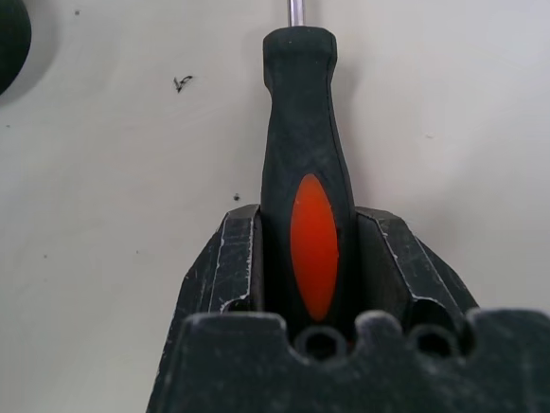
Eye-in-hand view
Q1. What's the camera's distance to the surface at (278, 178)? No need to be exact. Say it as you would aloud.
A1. ninety-five millimetres

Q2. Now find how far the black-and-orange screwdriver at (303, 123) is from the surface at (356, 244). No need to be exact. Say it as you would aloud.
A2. thirty-five millimetres

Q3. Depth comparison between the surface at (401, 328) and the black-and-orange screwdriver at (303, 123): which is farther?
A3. the black-and-orange screwdriver at (303, 123)

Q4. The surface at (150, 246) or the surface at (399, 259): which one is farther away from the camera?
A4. the surface at (150, 246)

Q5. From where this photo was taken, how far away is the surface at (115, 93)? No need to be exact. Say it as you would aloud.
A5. one hundred seventeen millimetres

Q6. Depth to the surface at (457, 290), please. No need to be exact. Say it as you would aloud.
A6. sixty-four millimetres

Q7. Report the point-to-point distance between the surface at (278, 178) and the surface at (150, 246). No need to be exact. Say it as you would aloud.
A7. forty millimetres

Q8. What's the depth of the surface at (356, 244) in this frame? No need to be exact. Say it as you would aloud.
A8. ninety millimetres

